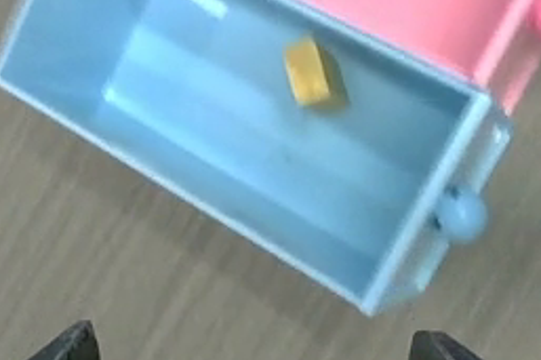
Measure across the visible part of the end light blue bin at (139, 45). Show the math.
True span: about 18.1 cm
Opposite edges: (20, 8), (481, 230)
Span in pixels = sqrt((481 - 20)^2 + (230 - 8)^2) = 512 px
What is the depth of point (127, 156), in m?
0.287
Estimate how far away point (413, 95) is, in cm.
32.0
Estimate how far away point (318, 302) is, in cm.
33.6
